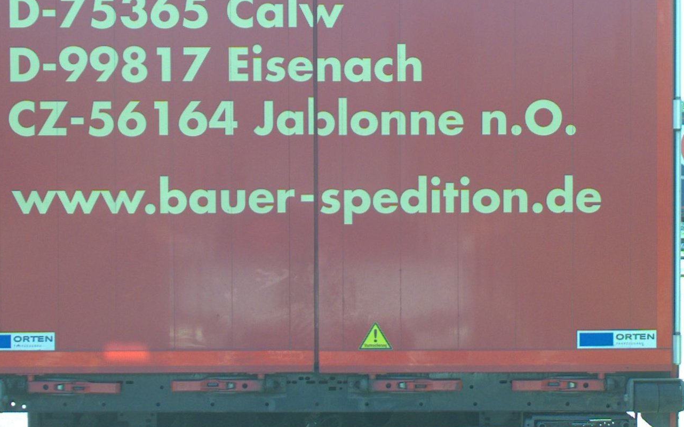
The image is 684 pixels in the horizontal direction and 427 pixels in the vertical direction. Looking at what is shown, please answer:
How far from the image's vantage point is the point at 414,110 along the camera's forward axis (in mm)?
6448

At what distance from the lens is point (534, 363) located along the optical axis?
6.28 metres

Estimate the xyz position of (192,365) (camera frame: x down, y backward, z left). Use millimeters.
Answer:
(519, -6285, 513)

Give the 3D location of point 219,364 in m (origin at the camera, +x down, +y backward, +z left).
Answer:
(0.52, -6.29, 0.42)

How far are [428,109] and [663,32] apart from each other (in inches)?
33.1

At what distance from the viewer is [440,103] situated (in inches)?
251

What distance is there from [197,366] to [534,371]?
116cm

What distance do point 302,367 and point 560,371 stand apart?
89 cm

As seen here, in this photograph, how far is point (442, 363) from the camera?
20.6 ft

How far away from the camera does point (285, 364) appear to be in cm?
629

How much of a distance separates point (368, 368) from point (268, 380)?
377mm

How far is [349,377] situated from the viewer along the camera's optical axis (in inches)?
248

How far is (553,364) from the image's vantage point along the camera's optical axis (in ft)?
20.7

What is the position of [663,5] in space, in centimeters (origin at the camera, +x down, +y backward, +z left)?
(-70, -616, -109)

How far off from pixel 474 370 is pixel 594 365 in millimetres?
413

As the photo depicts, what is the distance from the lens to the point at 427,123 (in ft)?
20.8

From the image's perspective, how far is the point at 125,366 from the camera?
6.29 m

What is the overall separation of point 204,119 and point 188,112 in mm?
90
